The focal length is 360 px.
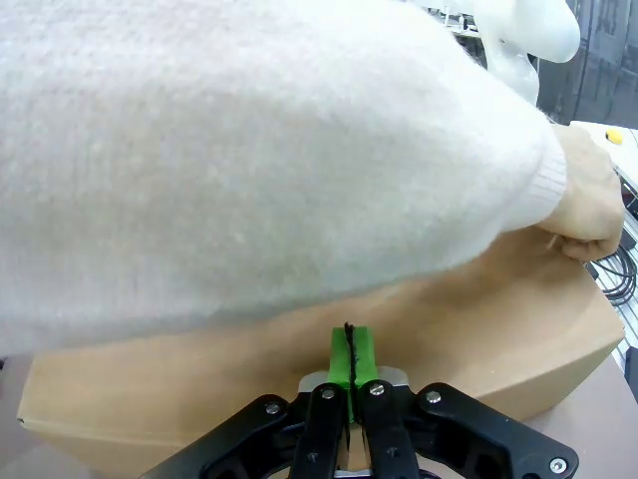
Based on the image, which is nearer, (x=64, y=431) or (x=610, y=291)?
(x=64, y=431)

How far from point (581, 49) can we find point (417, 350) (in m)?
3.691

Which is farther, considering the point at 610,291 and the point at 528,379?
the point at 610,291

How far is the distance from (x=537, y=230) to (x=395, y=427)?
20.6cm

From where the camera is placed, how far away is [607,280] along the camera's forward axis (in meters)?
0.490

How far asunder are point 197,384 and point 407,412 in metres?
0.103

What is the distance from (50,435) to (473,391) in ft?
0.693

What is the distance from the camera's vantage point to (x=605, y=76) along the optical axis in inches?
86.58

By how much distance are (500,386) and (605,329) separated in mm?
86

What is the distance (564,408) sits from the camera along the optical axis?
22.0 centimetres

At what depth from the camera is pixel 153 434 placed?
0.441ft

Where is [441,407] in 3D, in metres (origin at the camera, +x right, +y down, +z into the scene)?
(0.035, 0.046, 0.090)

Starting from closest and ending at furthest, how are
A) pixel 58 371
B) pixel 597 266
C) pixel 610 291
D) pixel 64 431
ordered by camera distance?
pixel 64 431
pixel 58 371
pixel 610 291
pixel 597 266

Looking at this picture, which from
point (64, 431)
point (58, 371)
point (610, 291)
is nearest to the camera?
point (64, 431)

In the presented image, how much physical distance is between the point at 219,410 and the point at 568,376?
196 mm

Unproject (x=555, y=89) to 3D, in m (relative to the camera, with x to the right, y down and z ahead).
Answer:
(2.361, -1.529, 2.787)

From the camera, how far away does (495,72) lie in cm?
57.4

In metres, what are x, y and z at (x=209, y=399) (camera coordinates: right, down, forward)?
(-0.049, 0.070, 0.148)

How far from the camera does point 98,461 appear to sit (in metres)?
0.157

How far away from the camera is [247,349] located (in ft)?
0.552

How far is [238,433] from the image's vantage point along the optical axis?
0.085 m

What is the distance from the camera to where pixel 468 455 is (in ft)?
0.271

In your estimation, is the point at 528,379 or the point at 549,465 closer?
the point at 549,465
